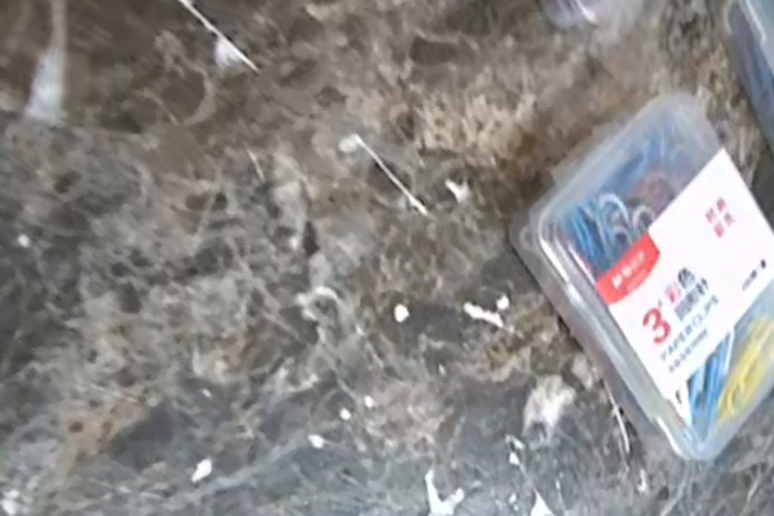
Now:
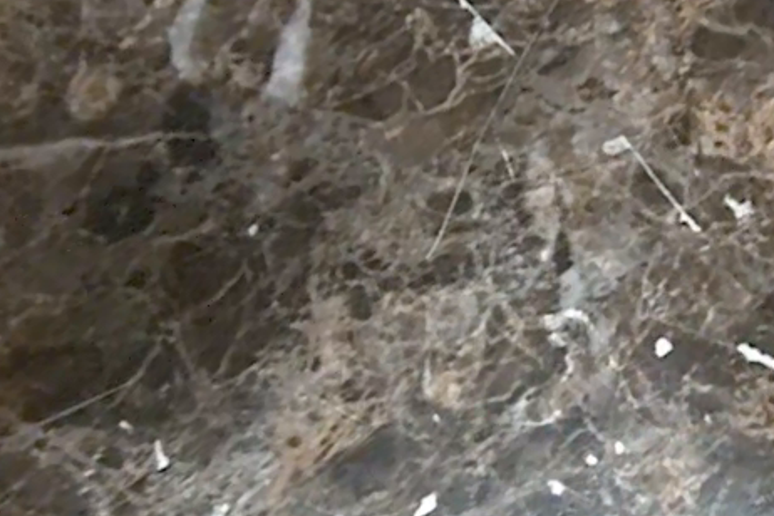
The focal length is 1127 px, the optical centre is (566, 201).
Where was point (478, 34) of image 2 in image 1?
[223, 52]
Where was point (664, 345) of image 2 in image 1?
[402, 311]
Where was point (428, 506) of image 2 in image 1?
[203, 470]
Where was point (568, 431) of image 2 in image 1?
[324, 392]
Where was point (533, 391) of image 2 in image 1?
[291, 360]
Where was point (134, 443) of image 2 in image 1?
out of view
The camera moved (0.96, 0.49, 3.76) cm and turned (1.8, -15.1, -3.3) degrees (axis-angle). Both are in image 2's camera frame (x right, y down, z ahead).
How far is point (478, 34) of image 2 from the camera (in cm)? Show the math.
Match in image 1: (223, 52)
Lens distortion: small, but non-square pixels can throw off triangulation
Depth by eye: about 20.4 cm
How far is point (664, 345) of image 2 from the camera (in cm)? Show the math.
Match in image 1: (402, 311)
Lens distortion: small, but non-square pixels can throw off triangulation
Depth by eye: about 21.3 cm
